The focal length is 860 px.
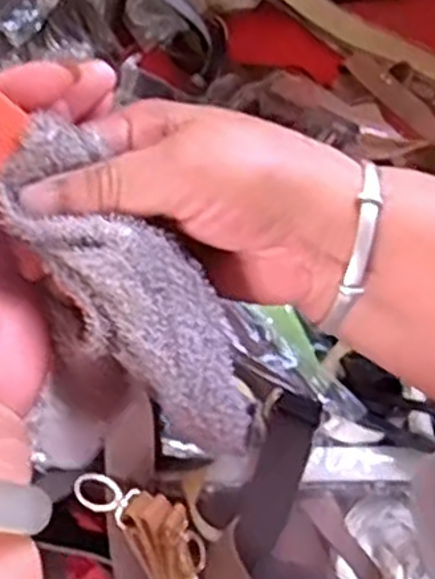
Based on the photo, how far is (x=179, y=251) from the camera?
28.0 cm

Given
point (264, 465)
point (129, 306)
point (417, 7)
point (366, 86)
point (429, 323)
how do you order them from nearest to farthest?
point (129, 306), point (429, 323), point (264, 465), point (366, 86), point (417, 7)

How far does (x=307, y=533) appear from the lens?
0.716 m

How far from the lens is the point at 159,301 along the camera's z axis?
275 mm

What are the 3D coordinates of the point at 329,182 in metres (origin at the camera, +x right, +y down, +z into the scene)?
(0.038, -0.036, 0.287)

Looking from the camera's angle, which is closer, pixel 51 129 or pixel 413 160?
pixel 51 129

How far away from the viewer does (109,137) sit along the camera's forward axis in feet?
0.962

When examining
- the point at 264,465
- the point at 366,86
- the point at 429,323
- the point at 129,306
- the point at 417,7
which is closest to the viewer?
the point at 129,306

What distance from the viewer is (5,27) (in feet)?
2.802

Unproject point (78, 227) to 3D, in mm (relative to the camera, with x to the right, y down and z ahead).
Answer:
(-44, -20, 270)

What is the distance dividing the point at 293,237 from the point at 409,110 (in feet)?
2.162

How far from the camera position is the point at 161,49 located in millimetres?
985

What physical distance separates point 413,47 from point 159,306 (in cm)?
84.2

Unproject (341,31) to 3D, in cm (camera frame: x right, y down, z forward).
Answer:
(15.2, -31.7, 103.4)

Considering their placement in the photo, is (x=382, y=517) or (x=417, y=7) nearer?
(x=382, y=517)

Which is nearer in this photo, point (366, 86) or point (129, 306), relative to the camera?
point (129, 306)

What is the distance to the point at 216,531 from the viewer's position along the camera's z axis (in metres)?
0.715

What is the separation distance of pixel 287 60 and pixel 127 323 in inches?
32.60

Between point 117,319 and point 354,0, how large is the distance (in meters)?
0.878

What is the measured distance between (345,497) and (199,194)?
1.685 ft

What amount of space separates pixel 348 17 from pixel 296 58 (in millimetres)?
81

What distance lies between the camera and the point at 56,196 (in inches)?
10.70

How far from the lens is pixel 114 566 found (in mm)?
707
